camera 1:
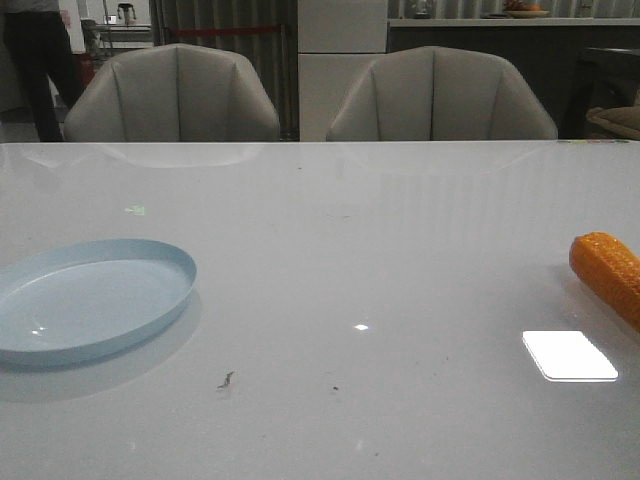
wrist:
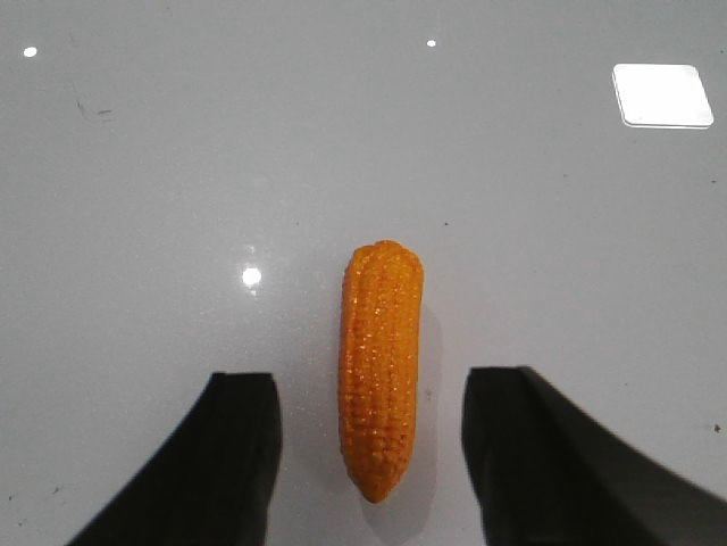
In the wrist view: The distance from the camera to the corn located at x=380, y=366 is 27.3 cm.
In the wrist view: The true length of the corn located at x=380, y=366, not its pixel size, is 13.4 cm.
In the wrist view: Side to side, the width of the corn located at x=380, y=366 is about 4.0 cm.
